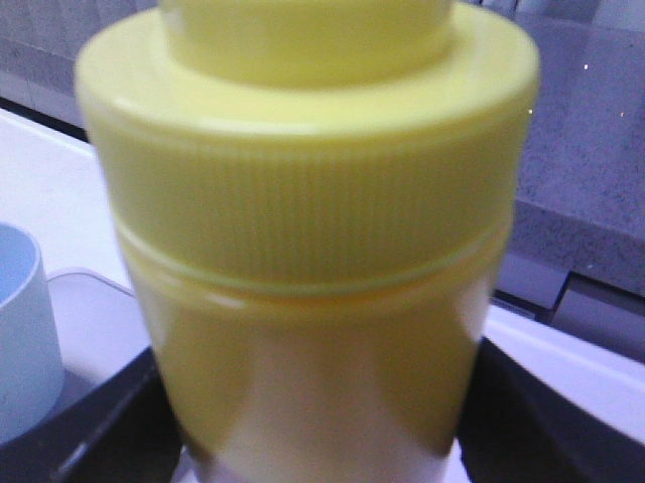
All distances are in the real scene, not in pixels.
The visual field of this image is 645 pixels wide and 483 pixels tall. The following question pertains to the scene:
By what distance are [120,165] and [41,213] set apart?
439 mm

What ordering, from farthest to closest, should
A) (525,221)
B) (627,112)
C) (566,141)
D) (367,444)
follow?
(627,112), (566,141), (525,221), (367,444)

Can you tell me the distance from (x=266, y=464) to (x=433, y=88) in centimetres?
6.1

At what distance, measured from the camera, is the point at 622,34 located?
72.0 cm

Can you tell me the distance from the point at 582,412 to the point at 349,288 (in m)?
0.04

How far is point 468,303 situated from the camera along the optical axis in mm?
76

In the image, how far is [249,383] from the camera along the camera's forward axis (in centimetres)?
6.8

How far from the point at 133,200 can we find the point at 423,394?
0.05 meters

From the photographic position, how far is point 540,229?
1.052 ft

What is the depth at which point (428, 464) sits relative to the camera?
0.06 m

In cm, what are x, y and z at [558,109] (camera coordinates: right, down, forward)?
(21.9, -11.1, 45.8)

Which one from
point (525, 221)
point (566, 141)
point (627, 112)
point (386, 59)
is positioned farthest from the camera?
point (627, 112)

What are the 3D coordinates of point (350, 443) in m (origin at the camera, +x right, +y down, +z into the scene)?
(0.005, 0.032, 0.075)

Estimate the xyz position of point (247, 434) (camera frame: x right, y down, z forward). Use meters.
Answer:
(-0.011, 0.030, 0.074)

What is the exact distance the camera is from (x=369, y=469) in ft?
0.26

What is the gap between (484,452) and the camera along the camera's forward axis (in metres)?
0.07

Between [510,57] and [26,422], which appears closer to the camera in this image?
[510,57]

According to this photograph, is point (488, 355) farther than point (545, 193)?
No

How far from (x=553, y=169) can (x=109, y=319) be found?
1.027 ft

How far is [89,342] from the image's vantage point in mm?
280

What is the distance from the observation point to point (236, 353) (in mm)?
65

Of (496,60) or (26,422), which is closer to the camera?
(496,60)

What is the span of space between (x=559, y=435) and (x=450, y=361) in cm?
1.7
